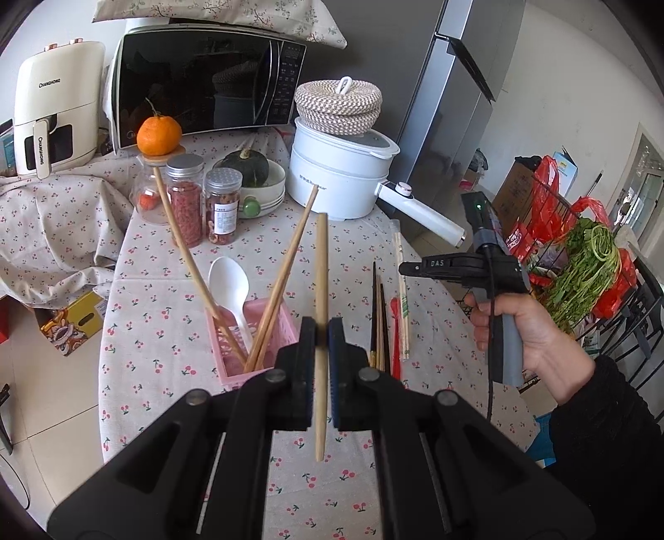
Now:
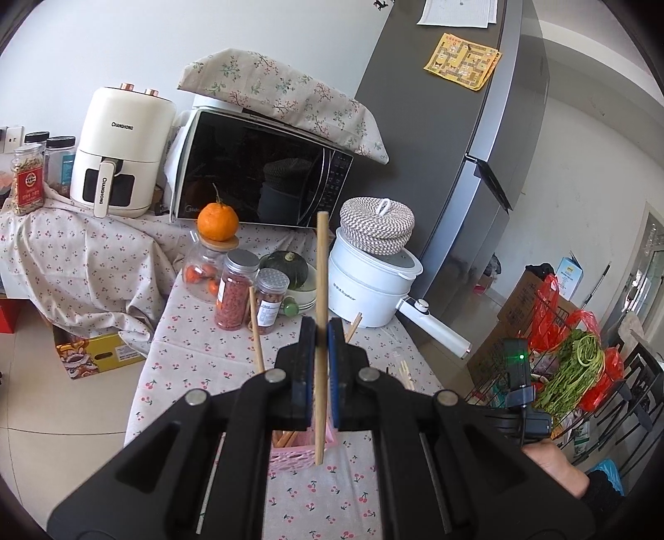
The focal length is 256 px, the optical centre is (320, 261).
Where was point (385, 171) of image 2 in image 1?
[345, 58]
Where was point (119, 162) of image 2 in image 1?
[53, 117]
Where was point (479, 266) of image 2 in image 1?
[462, 160]
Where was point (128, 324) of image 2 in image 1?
[99, 276]
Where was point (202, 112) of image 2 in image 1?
[127, 35]
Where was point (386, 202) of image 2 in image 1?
[346, 80]
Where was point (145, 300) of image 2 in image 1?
[109, 245]
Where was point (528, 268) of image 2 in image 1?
[518, 160]
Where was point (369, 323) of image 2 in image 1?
[346, 215]
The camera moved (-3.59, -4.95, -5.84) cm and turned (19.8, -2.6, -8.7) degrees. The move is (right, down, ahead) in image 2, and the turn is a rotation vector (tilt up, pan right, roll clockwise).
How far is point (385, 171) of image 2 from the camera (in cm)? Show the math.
Match in image 1: (345, 58)
Lens distortion: too large to triangulate
Estimated depth ~ 81.6 cm
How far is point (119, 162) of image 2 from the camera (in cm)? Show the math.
Match in image 1: (53, 117)
Lens distortion: too large to triangulate
Estimated depth ~ 38.5 cm
